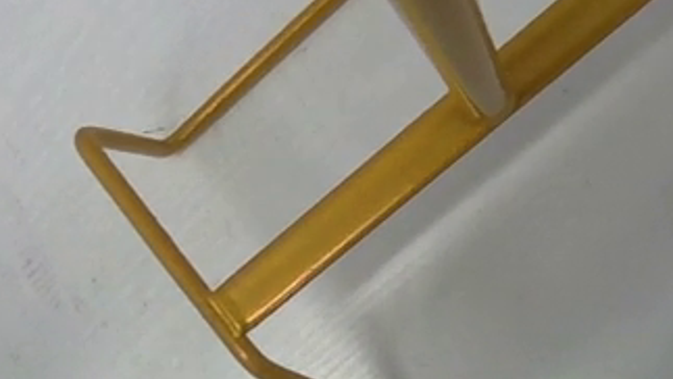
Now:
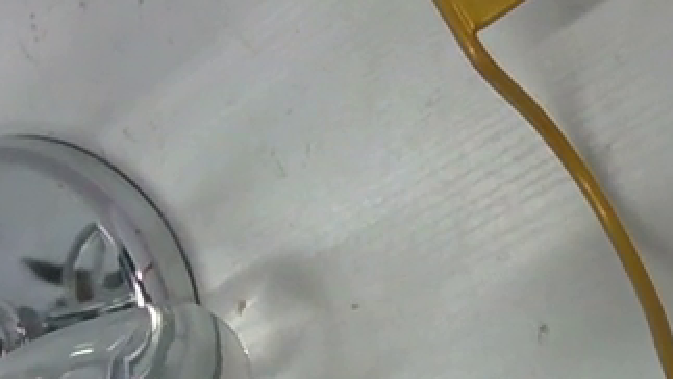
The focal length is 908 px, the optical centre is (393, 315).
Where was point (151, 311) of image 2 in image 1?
out of view
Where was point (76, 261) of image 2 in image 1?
out of view
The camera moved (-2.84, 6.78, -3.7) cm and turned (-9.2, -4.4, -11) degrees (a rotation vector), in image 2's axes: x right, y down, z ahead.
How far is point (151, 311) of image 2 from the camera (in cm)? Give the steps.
Same point in image 1: out of view, so can't triangulate
Estimated depth: about 31.4 cm
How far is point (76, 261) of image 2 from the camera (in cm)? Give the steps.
Same point in image 1: out of view, so can't triangulate
Estimated depth: about 31.9 cm
